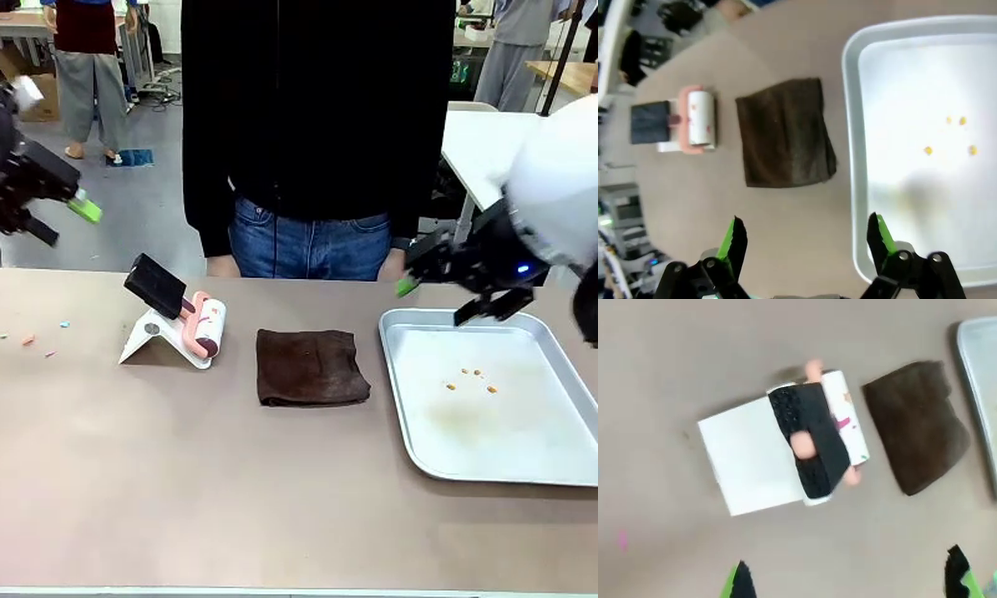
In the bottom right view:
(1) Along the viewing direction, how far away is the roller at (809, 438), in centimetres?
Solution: 23.3 cm.
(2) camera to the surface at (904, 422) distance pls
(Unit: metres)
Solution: 0.455 m.
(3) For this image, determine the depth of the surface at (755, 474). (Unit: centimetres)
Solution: 32.9 cm.
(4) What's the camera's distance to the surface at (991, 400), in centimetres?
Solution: 58.1 cm.
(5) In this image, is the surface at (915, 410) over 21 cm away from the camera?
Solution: Yes.
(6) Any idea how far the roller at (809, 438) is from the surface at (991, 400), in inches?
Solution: 19.8 in.
